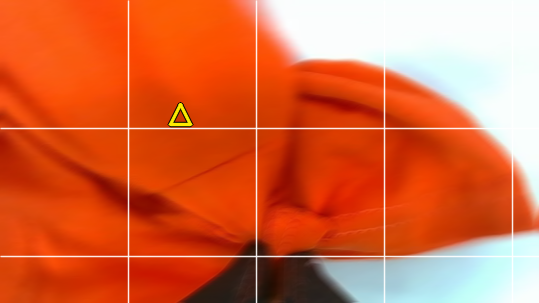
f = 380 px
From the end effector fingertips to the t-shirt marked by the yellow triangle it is 62 millimeters.
